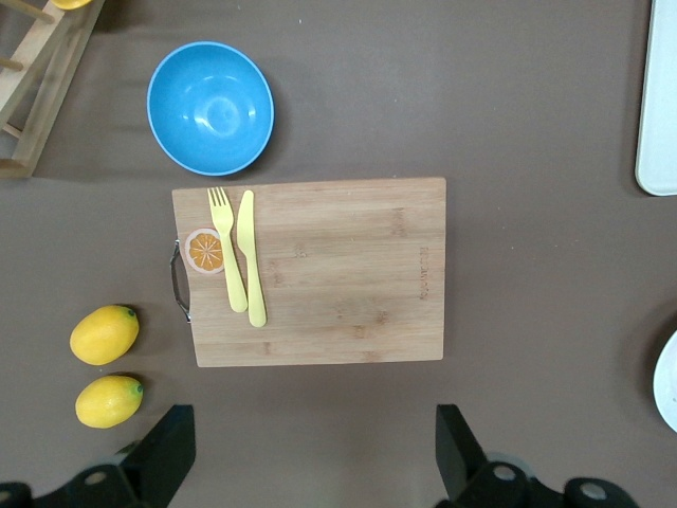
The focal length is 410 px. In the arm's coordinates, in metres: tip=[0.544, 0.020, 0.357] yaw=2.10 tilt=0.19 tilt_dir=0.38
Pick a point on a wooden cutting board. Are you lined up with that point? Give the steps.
Wooden cutting board: pixel (351, 251)
Going straight down, the gripper lands at: (341, 230)
Error right in the image ≈ 0.013 m
Error up in the image ≈ -0.026 m
Image right, in the arm's axes = (cos(yaw), sin(yaw)) = (cos(2.10), sin(2.10)) = (-0.505, 0.863)
Image up, in the arm's axes = (-sin(yaw), cos(yaw)) = (-0.863, -0.505)
Move = error right * image right + error up * image up = 0.013 * (-0.505, 0.863) + (-0.026) * (-0.863, -0.505) = (0.016, 0.024) m
Goal = tip + move = (0.544, 0.020) + (0.016, 0.024) = (0.560, 0.044) m
Distance to move = sqrt(0.016^2 + 0.024^2) = 0.029 m
Lined up (within 0.02 m)? 0.029 >= 0.02, so no
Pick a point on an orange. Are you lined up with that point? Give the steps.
Orange: pixel (203, 242)
Going straight down, the gripper lands at: (341, 230)
Error right in the image ≈ -0.169 m
Error up in the image ≈ -0.011 m
Image right, in the arm's axes = (cos(yaw), sin(yaw)) = (cos(2.10), sin(2.10)) = (-0.505, 0.863)
Image up, in the arm's axes = (-sin(yaw), cos(yaw)) = (-0.863, -0.505)
Move = error right * image right + error up * image up = -0.169 * (-0.505, 0.863) + (-0.011) * (-0.863, -0.505) = (0.095, -0.140) m
Goal = tip + move = (0.544, 0.020) + (0.095, -0.140) = (0.639, -0.120) m
Distance to move = sqrt(0.095^2 + (-0.140)^2) = 0.169 m
Lined up (within 0.02 m)? 0.169 >= 0.02, so no
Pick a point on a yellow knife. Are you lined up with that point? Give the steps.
Yellow knife: pixel (245, 216)
Going straight down, the gripper lands at: (341, 230)
Error right in the image ≈ -0.115 m
Error up in the image ≈ 0.020 m
Image right, in the arm's axes = (cos(yaw), sin(yaw)) = (cos(2.10), sin(2.10)) = (-0.505, 0.863)
Image up, in the arm's axes = (-sin(yaw), cos(yaw)) = (-0.863, -0.505)
Move = error right * image right + error up * image up = -0.115 * (-0.505, 0.863) + 0.020 * (-0.863, -0.505) = (0.041, -0.109) m
Goal = tip + move = (0.544, 0.020) + (0.041, -0.109) = (0.585, -0.089) m
Distance to move = sqrt(0.041^2 + (-0.109)^2) = 0.116 m
Lined up (within 0.02 m)? 0.116 >= 0.02, so no
